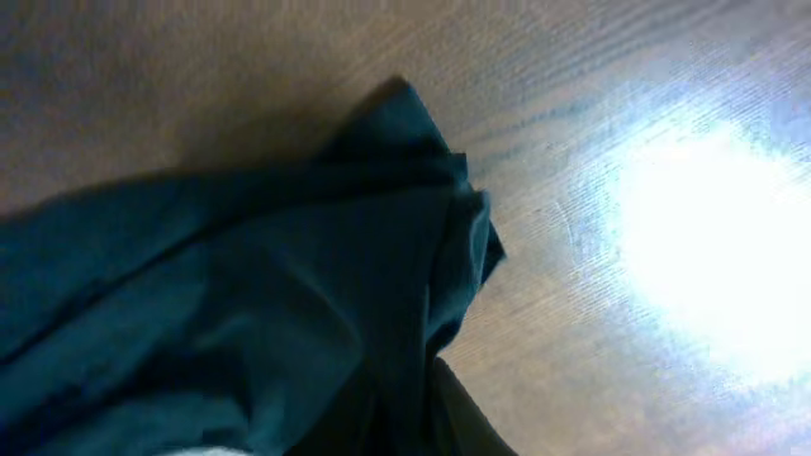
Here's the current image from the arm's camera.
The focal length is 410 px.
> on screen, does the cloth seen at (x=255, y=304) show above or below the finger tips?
Above
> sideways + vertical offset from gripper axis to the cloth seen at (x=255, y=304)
Left: 7.6 centimetres, down: 5.3 centimetres
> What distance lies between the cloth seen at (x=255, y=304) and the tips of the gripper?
Around 13.9 centimetres
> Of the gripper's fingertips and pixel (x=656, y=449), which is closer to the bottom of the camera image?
Pixel (x=656, y=449)
